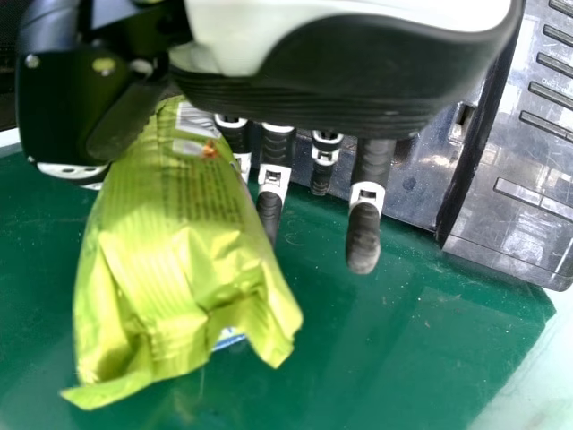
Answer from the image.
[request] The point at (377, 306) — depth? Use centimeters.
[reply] 14cm
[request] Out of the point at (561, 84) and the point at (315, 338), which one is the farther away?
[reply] The point at (561, 84)
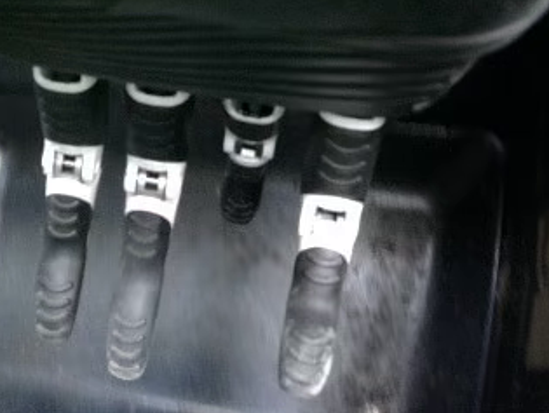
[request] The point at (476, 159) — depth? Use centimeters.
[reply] 31cm
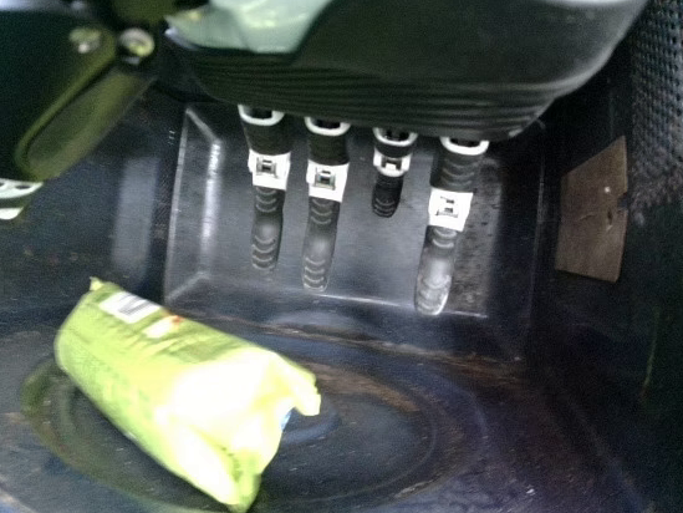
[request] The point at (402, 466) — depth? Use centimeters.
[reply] 17cm
